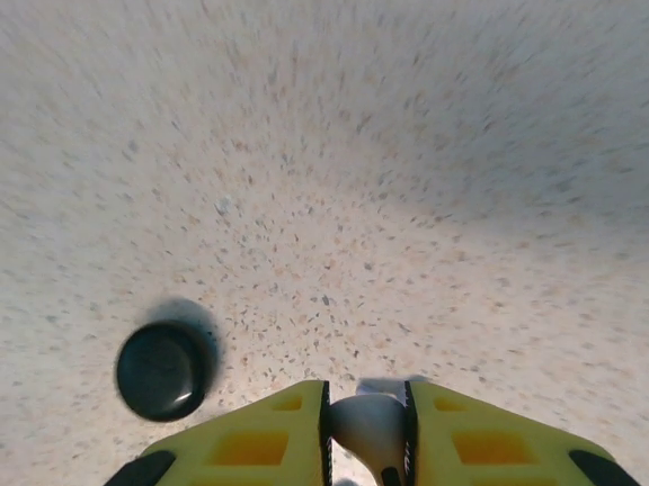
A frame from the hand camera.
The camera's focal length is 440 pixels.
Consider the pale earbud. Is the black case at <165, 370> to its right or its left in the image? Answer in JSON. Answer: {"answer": "left"}
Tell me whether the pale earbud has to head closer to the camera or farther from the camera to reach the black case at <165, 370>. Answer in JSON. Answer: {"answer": "farther"}
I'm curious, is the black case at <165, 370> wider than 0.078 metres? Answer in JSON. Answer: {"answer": false}
